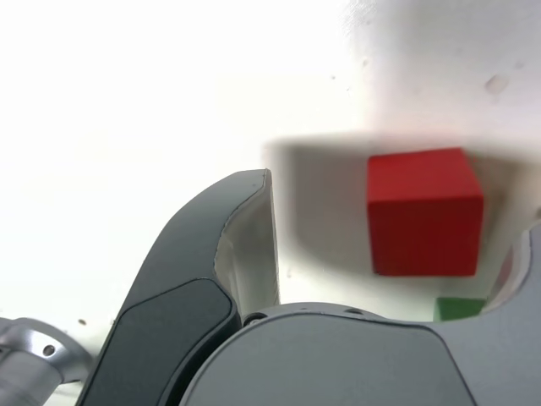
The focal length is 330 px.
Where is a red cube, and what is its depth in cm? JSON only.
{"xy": [425, 194], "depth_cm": 12.3}
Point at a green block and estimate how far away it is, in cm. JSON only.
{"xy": [450, 308], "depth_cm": 18.7}
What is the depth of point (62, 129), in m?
0.20
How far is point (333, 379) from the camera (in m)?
0.05
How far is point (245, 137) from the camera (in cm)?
16.8
